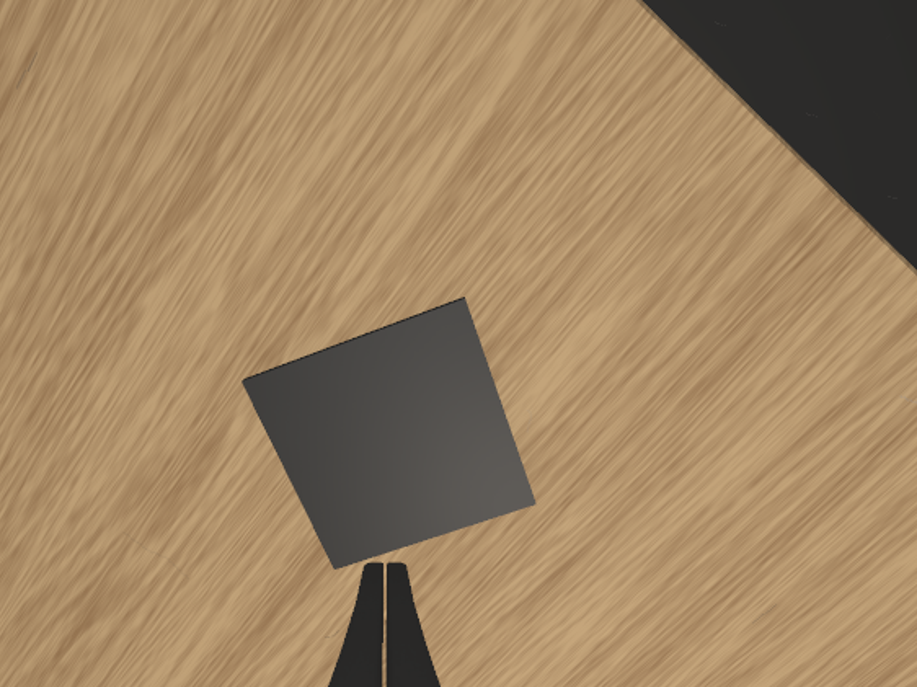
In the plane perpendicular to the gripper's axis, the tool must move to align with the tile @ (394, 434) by 0.3 cm to the right and 0.7 cm up.
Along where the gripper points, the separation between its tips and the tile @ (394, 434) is 6.7 cm.
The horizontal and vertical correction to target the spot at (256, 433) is 4.7 cm to the left and 0.6 cm up.
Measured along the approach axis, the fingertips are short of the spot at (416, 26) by 7.5 cm.
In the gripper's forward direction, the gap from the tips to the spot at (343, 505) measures 6.6 cm.
